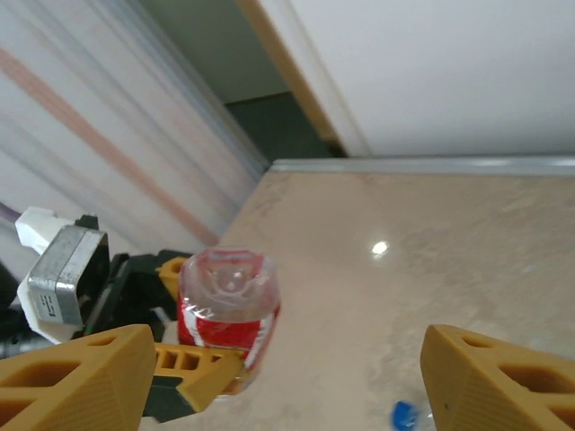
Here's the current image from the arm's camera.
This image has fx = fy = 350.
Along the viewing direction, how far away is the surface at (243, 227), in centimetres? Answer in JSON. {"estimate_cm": 85.0}
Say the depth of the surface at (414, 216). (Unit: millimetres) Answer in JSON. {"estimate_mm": 598}
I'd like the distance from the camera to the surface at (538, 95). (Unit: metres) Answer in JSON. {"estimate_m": 0.531}
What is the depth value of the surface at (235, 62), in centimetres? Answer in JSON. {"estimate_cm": 309.2}
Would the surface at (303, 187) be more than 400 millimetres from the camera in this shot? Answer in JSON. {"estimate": true}
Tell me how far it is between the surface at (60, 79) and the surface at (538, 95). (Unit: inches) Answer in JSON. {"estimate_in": 32.2}
